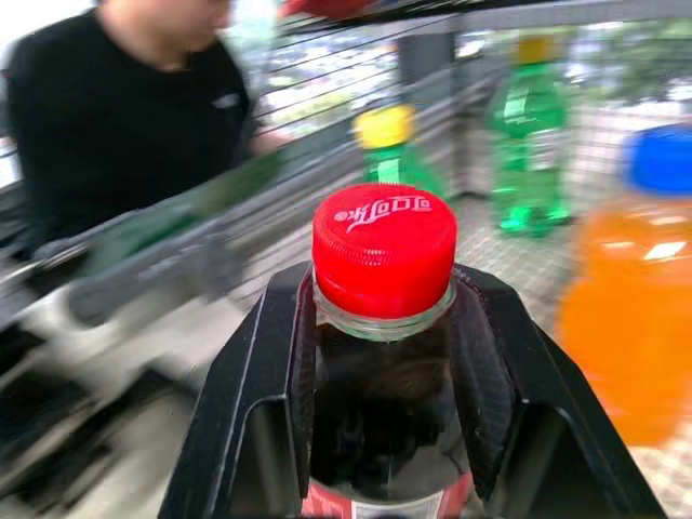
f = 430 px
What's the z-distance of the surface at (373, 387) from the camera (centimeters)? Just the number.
8.9
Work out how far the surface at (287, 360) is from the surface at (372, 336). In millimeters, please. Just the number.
21
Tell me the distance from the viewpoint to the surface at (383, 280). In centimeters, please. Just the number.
7.1
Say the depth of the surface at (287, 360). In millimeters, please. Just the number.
63
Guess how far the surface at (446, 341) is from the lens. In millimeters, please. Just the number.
84
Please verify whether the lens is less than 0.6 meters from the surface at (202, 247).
Yes
